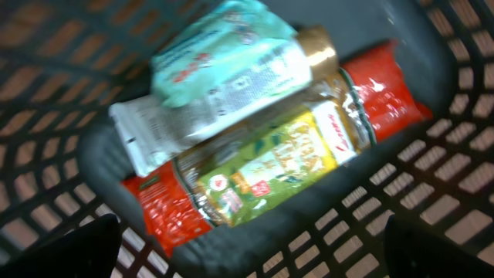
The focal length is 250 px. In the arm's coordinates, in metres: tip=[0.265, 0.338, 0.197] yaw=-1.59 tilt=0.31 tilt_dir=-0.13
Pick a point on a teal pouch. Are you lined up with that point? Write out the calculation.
Teal pouch: at (221, 45)
Where the gripper would land: (242, 160)
Offset right in the image ≈ -0.018 m
Offset up in the image ≈ 0.095 m
Image right, in the arm's axes = (cos(yaw), sin(yaw)) = (cos(-1.59), sin(-1.59)) = (-0.019, -1.000)
Image up, in the arm's axes = (-sin(yaw), cos(yaw)) = (1.000, -0.019)
Move = offset right × image right + offset up × image up = -0.018 × (-0.019, -1.000) + 0.095 × (1.000, -0.019) = (0.095, 0.016) m
Target = tip + move = (0.265, 0.338) + (0.095, 0.016) = (0.360, 0.354) m
Distance to move = √(0.095² + 0.016²) = 0.096 m
Lined up (within 0.02 m)? 0.096 ≥ 0.02, so no
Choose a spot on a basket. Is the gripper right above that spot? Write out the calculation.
Basket: at (79, 45)
Where the gripper would land: (242, 160)
Offset right in the image ≈ -0.101 m
Offset up in the image ≈ 0.081 m
Image right, in the arm's axes = (cos(yaw), sin(yaw)) = (cos(-1.59), sin(-1.59)) = (-0.019, -1.000)
Image up, in the arm's axes = (-sin(yaw), cos(yaw)) = (1.000, -0.019)
Move = offset right × image right + offset up × image up = -0.101 × (-0.019, -1.000) + 0.081 × (1.000, -0.019) = (0.083, 0.099) m
Target = tip + move = (0.265, 0.338) + (0.083, 0.099) = (0.348, 0.437) m
Distance to move = √(0.083² + 0.099²) = 0.129 m
Lined up (within 0.02 m)? 0.129 ≥ 0.02, so no
